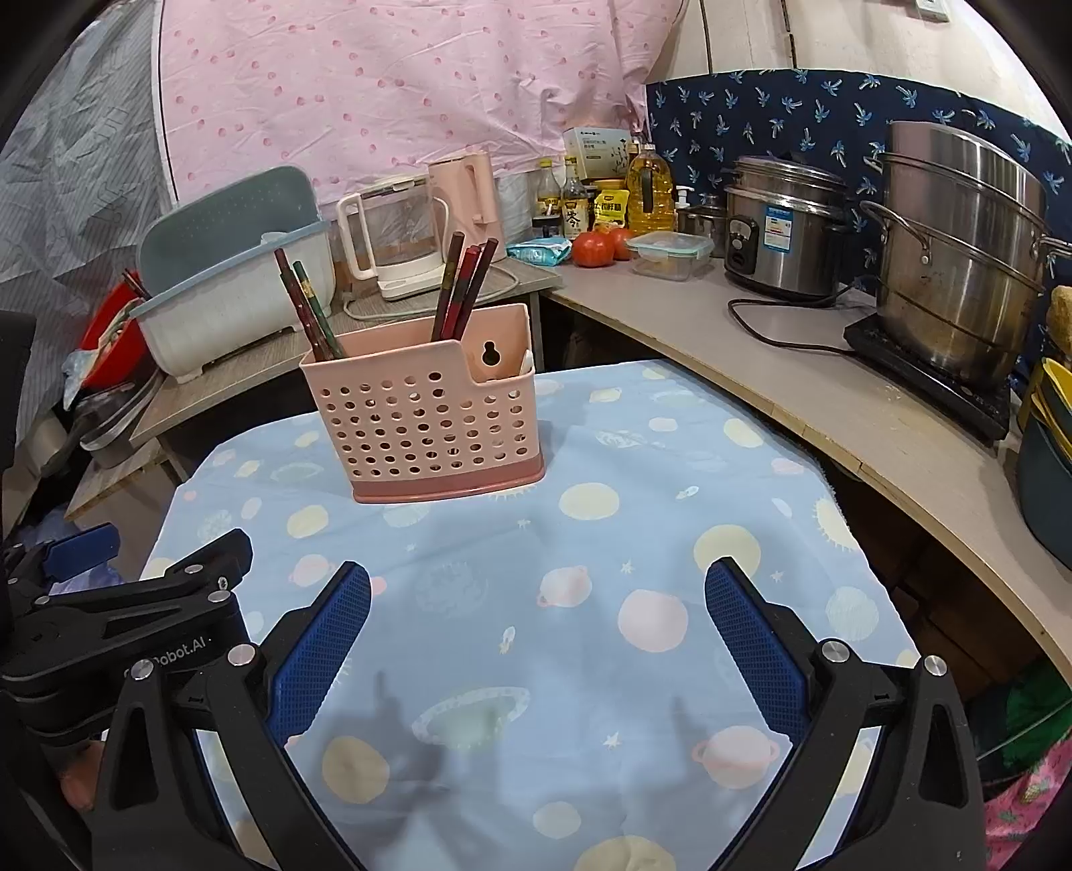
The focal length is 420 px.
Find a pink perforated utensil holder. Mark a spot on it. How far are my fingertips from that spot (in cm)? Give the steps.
Where the fingertips would meet: at (542, 565), depth ~ 12.9 cm
Pink perforated utensil holder: at (422, 419), depth ~ 31.5 cm
Ahead = object depth - fingertip depth = 31.5 - 12.9 = 18.6 cm
Right of the fingertips ~ -9.2 cm
Down from the fingertips ~ -6.1 cm
Straight-line distance = sqrt(ahead**2 + right**2 + down**2) = sqrt(18.6**2 + (-9.2)**2 + (-6.1)**2) = 21.6 cm
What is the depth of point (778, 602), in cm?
24.2
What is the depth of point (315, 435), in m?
0.462
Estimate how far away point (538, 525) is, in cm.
32.7
